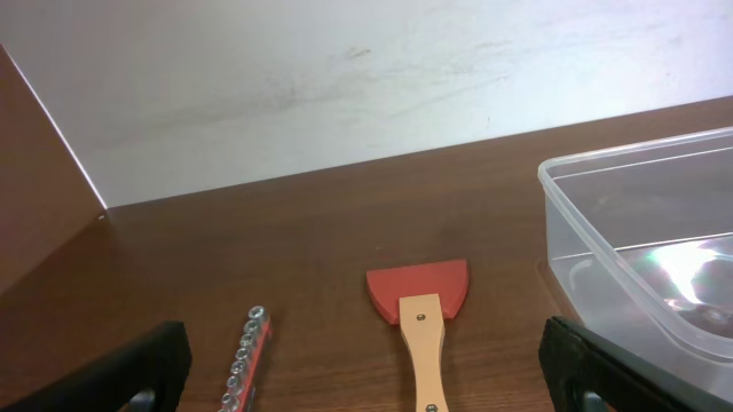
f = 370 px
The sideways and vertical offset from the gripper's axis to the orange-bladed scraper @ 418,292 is 1.8 inches to the right and 5.5 inches down.
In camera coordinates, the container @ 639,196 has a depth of 12.0 inches.
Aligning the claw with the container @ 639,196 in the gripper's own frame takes 8.9 inches to the right and 2.1 inches down.
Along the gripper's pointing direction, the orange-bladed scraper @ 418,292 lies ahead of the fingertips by 7.6 inches.
